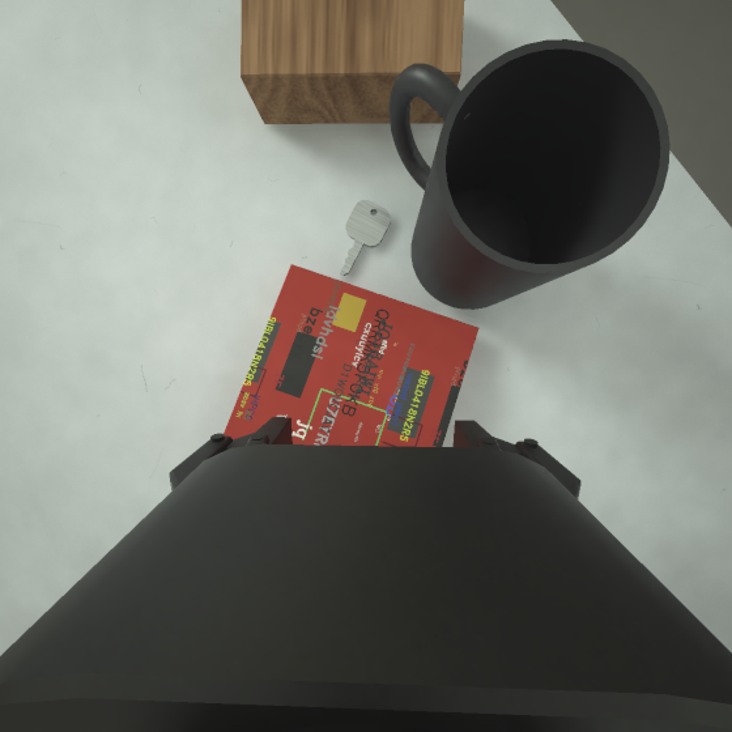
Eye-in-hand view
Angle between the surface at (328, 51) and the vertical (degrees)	90
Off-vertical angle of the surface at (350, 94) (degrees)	0
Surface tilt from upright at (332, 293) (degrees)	80
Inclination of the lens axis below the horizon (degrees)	86
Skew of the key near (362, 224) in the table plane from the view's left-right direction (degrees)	62
